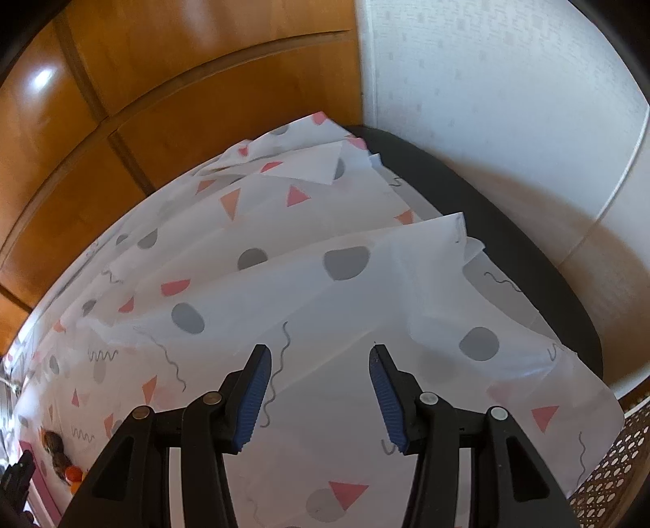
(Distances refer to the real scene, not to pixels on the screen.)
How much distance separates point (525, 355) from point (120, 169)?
0.499 metres

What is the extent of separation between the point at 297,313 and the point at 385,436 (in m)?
0.113

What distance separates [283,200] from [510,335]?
24.9 cm

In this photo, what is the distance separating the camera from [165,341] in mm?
201

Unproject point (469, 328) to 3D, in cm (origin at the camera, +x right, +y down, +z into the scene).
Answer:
(10.3, 3.1, 14.8)

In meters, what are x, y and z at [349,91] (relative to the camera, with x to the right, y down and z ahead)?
(0.052, -0.334, 0.339)

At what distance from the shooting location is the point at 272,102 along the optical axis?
299mm

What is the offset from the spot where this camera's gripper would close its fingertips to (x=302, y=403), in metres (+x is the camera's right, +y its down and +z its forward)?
(-0.014, 0.053, 0.041)

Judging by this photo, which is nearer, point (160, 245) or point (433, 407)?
point (433, 407)

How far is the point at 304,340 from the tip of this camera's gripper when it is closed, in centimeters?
6.0

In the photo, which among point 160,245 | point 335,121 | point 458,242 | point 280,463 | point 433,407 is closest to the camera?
point 433,407

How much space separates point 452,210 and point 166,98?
38.6 cm

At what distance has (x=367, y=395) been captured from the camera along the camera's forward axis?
0.168 m

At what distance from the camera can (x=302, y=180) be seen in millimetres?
255

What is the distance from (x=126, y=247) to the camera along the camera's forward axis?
270mm

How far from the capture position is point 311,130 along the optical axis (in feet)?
0.816

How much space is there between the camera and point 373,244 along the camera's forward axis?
0.533 feet

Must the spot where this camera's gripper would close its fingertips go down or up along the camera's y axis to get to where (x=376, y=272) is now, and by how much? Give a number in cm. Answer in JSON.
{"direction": "up", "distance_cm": 4.4}

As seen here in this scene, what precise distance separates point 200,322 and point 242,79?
1.045 ft

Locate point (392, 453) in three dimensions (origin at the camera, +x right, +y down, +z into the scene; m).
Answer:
(0.052, 0.122, 0.144)

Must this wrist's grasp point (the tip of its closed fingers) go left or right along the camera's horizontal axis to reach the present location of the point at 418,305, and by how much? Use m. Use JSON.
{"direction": "right", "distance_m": 0.066}

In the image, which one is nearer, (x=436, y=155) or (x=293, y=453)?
(x=293, y=453)

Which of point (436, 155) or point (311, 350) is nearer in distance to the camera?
point (311, 350)

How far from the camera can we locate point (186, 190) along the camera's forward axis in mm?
303

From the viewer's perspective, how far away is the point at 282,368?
18.3cm

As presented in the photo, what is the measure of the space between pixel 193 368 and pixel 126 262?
0.154m

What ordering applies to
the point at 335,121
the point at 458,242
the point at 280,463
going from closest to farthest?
the point at 280,463, the point at 458,242, the point at 335,121
